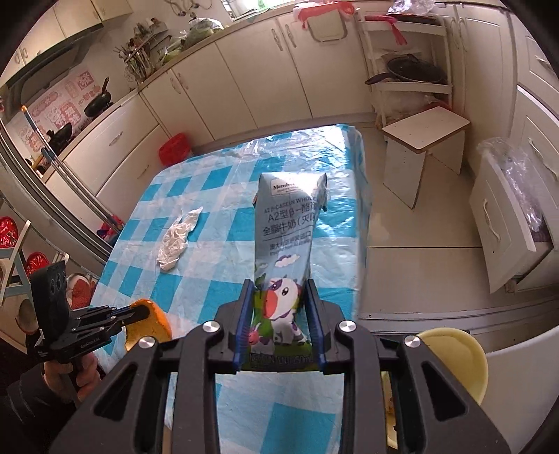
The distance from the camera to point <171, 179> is 46.6 centimeters.
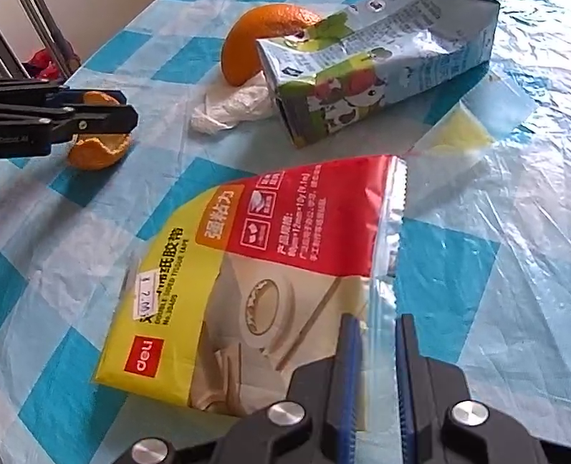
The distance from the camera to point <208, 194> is 19.1 centimeters.
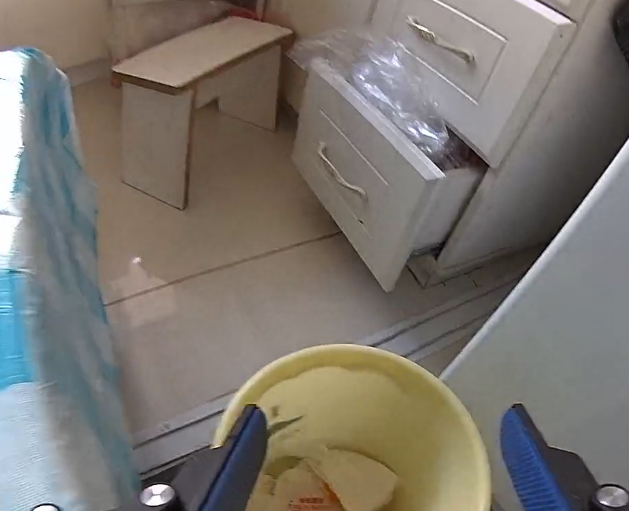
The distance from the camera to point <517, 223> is 64.4 centimeters.
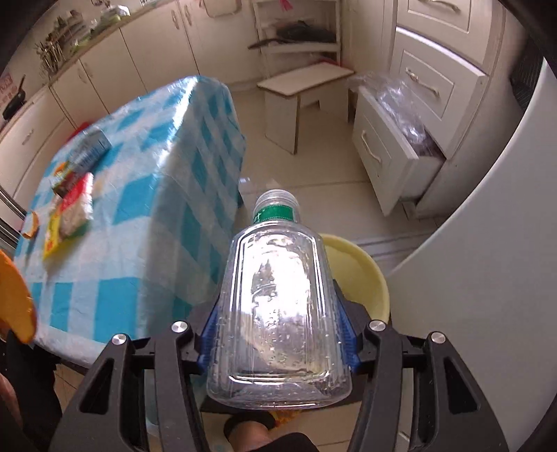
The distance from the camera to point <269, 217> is 15.1 centimeters.
